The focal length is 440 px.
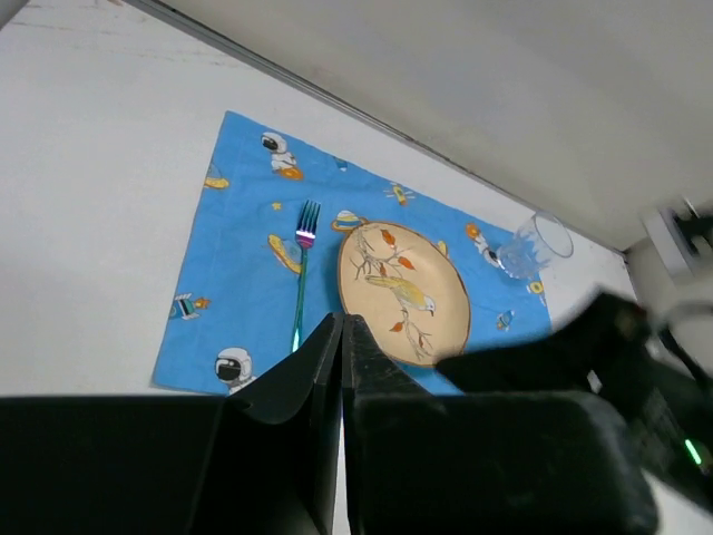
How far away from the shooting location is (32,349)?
13.05 inches

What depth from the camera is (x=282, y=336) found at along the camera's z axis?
442 mm

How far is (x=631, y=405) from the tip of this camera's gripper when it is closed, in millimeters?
156

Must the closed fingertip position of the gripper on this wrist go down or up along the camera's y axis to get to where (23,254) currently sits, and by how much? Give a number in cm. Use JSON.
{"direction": "up", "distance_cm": 3.2}

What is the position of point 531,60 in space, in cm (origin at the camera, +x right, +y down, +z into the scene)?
(25.7, -31.8, 64.5)

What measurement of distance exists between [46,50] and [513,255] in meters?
0.661

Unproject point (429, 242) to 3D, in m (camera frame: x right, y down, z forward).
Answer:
(0.097, -0.043, 0.604)

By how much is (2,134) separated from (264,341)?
309mm

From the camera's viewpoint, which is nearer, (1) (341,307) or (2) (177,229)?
(2) (177,229)

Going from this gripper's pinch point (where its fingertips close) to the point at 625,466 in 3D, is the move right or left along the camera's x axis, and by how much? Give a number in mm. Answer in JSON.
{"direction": "right", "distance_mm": 25}

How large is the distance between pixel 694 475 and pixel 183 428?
24.0cm

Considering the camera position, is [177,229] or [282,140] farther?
[282,140]

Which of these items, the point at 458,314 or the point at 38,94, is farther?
the point at 458,314

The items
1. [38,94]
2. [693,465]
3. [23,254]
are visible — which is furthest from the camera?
[38,94]

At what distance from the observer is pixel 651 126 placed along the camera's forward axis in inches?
28.79

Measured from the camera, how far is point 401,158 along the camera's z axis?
70.5 cm

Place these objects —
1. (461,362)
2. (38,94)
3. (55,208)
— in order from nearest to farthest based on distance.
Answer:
(461,362) → (55,208) → (38,94)

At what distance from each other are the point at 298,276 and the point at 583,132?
0.578 m

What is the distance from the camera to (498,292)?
2.162 feet

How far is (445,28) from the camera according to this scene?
610 mm

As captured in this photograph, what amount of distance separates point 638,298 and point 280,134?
0.812 m

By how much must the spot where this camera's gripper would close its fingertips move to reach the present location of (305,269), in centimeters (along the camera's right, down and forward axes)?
(-5.5, -2.2, 34.5)

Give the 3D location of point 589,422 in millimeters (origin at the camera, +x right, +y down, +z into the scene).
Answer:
(17, 11, 33)

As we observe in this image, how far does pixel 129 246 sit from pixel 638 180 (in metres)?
0.875

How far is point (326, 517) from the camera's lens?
0.281ft

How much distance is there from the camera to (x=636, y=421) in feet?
0.674

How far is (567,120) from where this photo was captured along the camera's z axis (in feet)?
2.390
